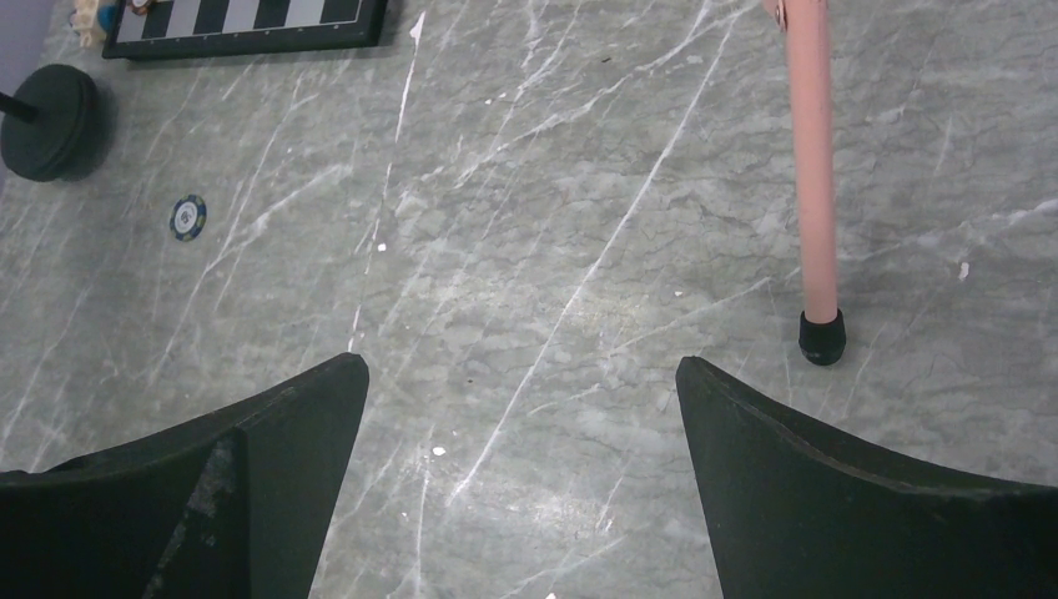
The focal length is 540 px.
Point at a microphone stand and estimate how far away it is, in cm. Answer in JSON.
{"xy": [50, 124], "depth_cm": 50.1}
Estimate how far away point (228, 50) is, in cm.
44.9
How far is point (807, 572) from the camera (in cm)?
7.7
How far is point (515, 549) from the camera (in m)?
0.305
